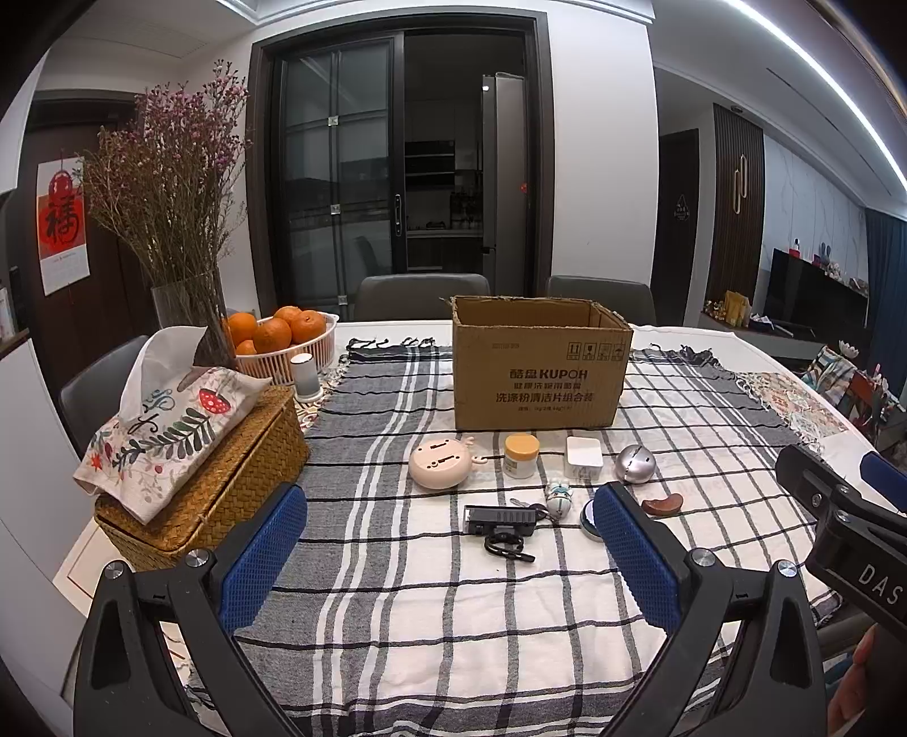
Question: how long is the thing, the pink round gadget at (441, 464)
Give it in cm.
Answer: 8.6

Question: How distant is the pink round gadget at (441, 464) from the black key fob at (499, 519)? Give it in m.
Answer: 0.090

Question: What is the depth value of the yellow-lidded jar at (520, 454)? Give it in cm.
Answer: 37.3

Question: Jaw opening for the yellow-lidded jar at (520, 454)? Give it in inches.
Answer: 1.6

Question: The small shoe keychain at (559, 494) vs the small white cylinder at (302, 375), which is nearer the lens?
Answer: small shoe keychain

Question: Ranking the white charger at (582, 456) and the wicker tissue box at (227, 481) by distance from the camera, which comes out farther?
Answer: white charger

